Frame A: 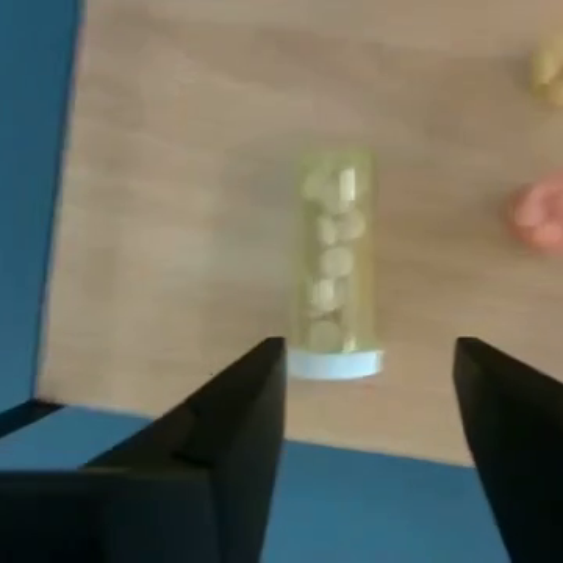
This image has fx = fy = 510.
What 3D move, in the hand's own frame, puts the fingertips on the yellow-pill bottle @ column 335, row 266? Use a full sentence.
In gripper coordinates, the offset from the fingertips to the yellow-pill bottle @ column 335, row 266 is 1.1 centimeters to the left, 0.3 centimeters up and 5.4 centimeters forward.
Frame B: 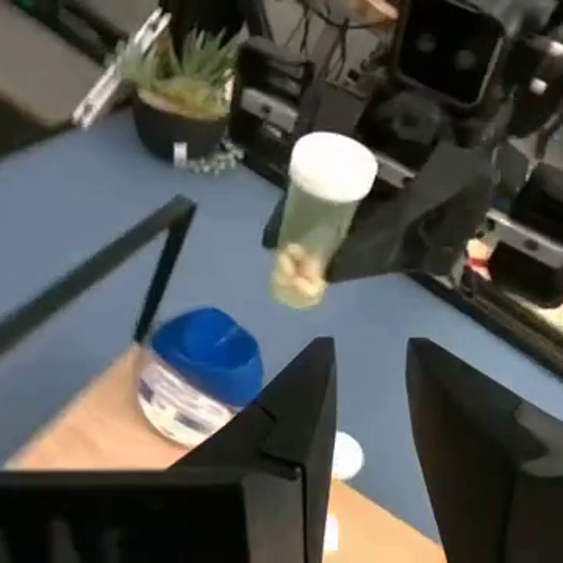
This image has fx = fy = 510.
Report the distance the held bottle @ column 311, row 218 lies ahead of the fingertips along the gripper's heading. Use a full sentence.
Measured along the approach axis, the fingertips are short of the held bottle @ column 311, row 218 by 6.2 centimeters.
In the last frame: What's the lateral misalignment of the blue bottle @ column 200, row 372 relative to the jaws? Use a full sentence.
The sideways correction needed to align the end effector with the blue bottle @ column 200, row 372 is 8.1 centimeters to the left.
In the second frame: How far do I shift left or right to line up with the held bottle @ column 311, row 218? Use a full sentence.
For the fingers to line up with the held bottle @ column 311, row 218, the hand should shift 1.8 centimeters to the left.
